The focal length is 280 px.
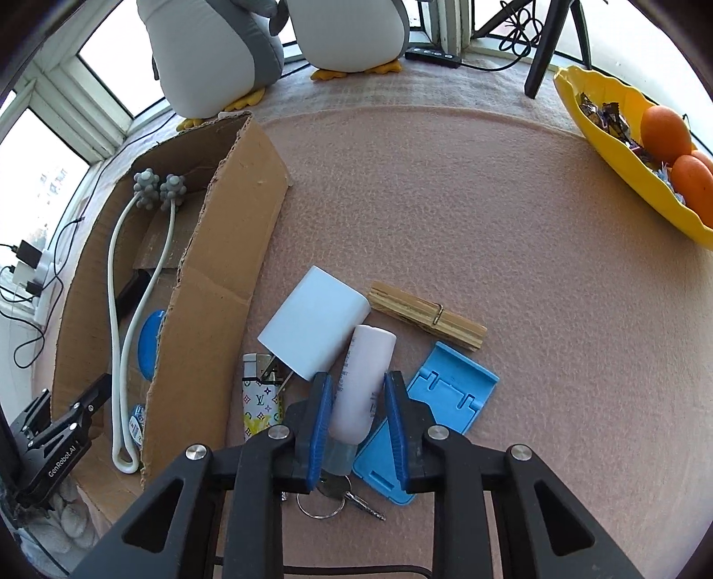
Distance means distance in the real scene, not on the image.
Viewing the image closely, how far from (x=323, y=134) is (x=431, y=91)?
0.383ft

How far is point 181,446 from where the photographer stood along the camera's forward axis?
0.096 meters

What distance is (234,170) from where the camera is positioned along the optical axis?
0.114 m

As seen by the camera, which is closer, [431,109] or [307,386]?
[307,386]

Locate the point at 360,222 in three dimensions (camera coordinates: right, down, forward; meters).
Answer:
(0.001, -0.052, 0.159)

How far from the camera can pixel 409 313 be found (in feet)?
0.413

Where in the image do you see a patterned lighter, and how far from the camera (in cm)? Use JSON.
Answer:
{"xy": [261, 401], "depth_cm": 13.0}

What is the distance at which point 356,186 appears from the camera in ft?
0.552

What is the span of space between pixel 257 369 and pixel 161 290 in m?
0.118

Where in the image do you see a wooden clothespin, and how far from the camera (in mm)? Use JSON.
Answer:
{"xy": [428, 316], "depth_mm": 124}

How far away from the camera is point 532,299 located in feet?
0.417

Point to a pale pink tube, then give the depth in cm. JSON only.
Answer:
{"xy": [363, 379], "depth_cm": 11.2}

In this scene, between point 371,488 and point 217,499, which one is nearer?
point 217,499

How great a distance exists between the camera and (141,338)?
0.492 ft

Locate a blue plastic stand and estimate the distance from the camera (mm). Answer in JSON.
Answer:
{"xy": [441, 405], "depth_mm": 120}

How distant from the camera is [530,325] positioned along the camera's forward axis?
0.124 m

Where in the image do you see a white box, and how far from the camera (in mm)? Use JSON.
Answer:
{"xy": [312, 330], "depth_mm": 122}

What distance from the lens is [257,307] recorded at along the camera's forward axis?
0.512 feet

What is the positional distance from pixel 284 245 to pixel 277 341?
0.070 m

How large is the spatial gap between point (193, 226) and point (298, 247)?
0.099 metres

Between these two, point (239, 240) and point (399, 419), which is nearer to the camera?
point (399, 419)

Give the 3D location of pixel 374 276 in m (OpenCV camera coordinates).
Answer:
(0.009, -0.018, 0.148)
